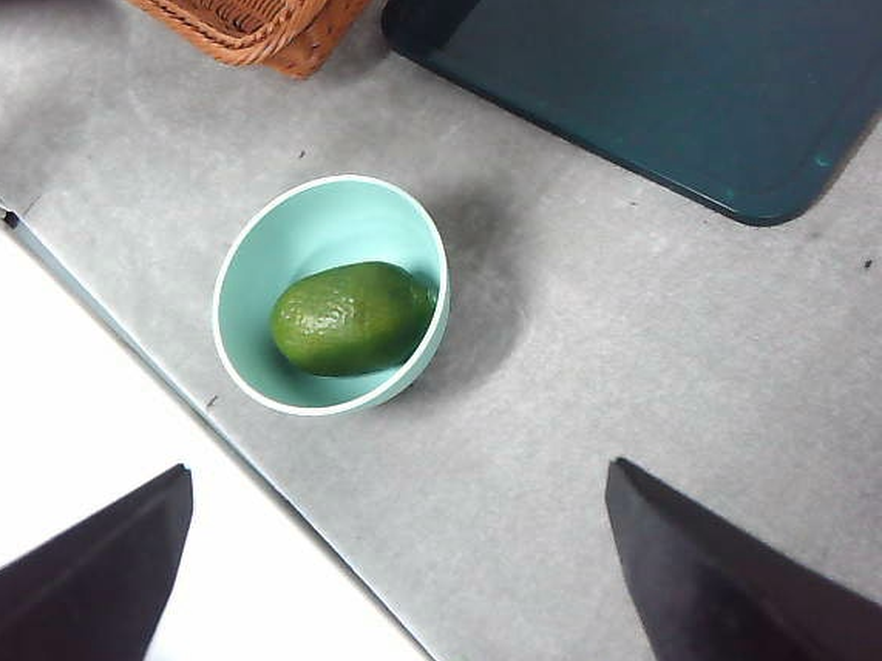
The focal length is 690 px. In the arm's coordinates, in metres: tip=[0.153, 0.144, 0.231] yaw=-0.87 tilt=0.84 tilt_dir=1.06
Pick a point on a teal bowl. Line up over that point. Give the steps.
Teal bowl: pixel (345, 218)
Spot straight below the gripper: (575, 561)
Error right in the picture ≈ -0.099 m
Error up in the picture ≈ 0.170 m
Picture right, in the arm's axes = (cos(yaw), sin(yaw)) = (cos(-0.87), sin(-0.87)) = (0.645, -0.764)
Picture up, in the arm's axes = (-sin(yaw), cos(yaw)) = (0.764, 0.645)
Move = error right × picture right + error up × picture up = -0.099 × (0.645, -0.764) + 0.170 × (0.764, 0.645) = (0.066, 0.185) m
New position = tip + move = (0.153, 0.144) + (0.066, 0.185) = (0.219, 0.329) m
Length of the move = √(0.066² + 0.185²) = 0.196 m
Lined up to begin with (within 0.02 m)? 0.196 ≥ 0.02, so no
